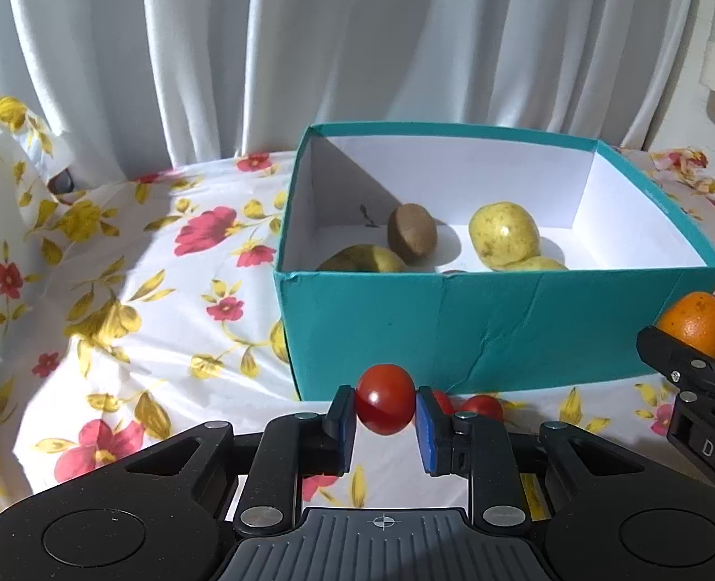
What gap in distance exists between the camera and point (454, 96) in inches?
20.55

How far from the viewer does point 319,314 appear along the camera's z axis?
0.20 m

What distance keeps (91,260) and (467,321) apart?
15.10 inches

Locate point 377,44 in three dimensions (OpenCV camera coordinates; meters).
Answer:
(0.021, -0.308, 0.450)

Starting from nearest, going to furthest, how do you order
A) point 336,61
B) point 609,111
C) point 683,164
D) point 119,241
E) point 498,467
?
point 498,467 < point 119,241 < point 336,61 < point 683,164 < point 609,111

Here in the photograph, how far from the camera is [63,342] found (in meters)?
0.29

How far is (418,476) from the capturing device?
216mm

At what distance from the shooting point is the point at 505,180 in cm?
37.0

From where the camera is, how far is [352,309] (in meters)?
0.19

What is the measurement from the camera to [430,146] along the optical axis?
34.9 cm

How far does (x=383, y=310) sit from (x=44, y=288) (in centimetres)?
37.0

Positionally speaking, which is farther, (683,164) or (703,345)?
(683,164)

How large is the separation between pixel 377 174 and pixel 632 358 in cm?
26.6

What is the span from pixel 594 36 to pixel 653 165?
24.9 centimetres

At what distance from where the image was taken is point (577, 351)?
0.23m

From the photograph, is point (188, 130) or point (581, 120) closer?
point (188, 130)

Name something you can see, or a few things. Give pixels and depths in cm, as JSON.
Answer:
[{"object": "teal box", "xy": [491, 331], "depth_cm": 20.8}, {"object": "floral tablecloth", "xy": [150, 287], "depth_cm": 34.2}, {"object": "red tomato", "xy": [384, 397], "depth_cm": 13.4}, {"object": "brown kiwi", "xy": [412, 235], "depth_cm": 33.6}, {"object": "orange", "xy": [696, 323], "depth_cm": 14.1}]

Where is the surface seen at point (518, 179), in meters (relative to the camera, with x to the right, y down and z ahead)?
(0.155, -0.109, 0.369)
